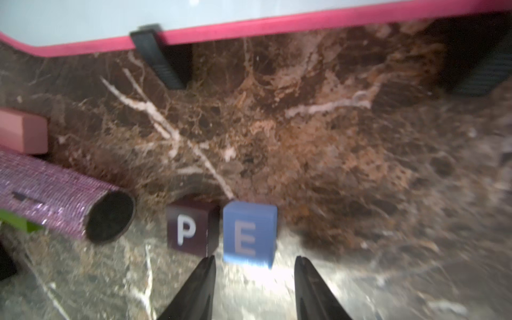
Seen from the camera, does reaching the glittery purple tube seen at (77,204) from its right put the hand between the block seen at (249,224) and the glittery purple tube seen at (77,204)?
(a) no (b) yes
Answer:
(b)
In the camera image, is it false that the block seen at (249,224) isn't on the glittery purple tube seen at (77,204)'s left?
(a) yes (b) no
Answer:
(b)
